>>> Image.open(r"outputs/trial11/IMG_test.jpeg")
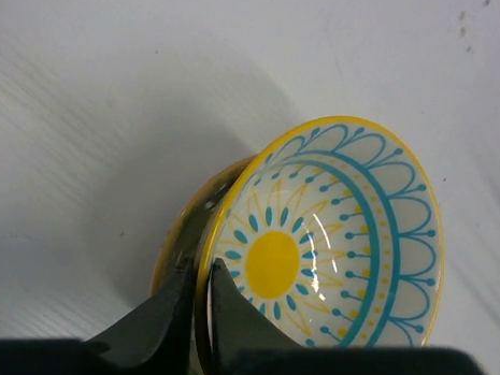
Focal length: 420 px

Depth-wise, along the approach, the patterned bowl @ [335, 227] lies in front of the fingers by 4.9 centimetres.
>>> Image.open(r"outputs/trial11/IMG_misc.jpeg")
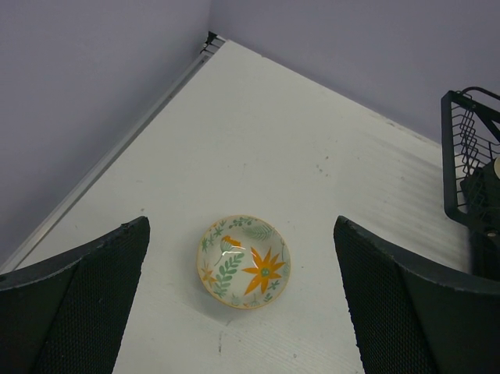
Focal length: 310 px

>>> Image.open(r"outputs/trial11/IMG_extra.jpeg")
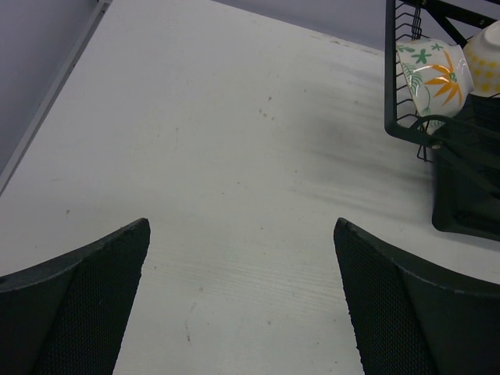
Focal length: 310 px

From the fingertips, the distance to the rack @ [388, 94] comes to 28.0 centimetres.
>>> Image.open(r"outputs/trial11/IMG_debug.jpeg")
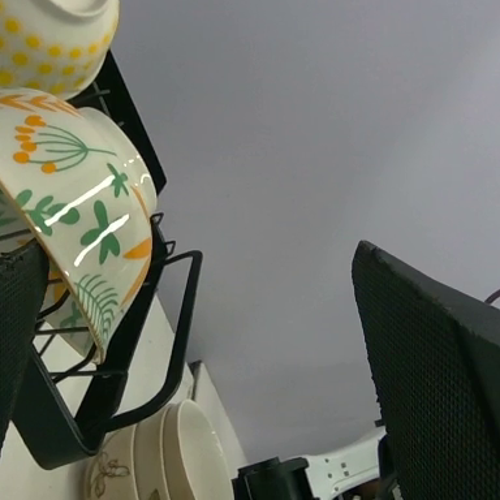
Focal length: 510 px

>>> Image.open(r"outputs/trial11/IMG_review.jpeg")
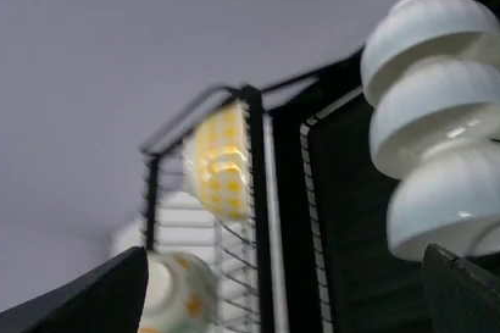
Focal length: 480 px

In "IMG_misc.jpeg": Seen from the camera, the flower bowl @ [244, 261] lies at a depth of 42.9 centimetres.
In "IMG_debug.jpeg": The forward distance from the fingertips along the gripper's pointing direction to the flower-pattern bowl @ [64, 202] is 1.9 centimetres.
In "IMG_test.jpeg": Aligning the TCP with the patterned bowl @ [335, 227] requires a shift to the right.
